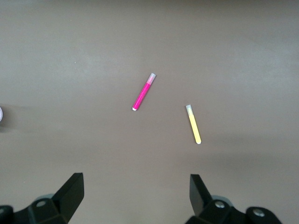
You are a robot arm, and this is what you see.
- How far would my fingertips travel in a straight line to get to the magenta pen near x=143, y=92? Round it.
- The distance separating the magenta pen near x=143, y=92 from the fingertips is 43 cm.
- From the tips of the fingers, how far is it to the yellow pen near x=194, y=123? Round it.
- The separation between the fingertips and the yellow pen near x=194, y=123 measures 44 cm.
